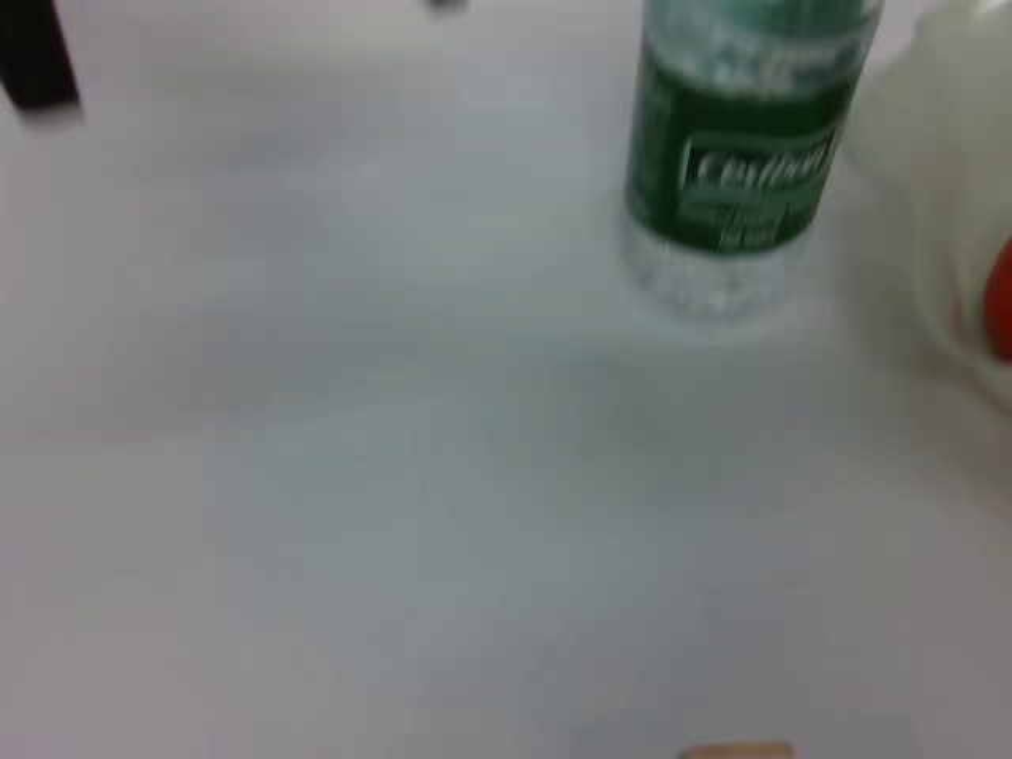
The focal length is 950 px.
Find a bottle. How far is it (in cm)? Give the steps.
Position in the image: (747, 79)
Edges: (632, 143), (829, 165)
Size in pixels = sqrt((829 - 632)^2 + (165 - 143)^2) = 198 px
Real size: about 5.5 cm
Distance from the camera = focal length * real size / size in pixels = 950 * 5.5 / 198 = 26.4 cm
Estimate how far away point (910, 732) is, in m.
0.227
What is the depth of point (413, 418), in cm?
28.4
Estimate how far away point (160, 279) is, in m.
0.319
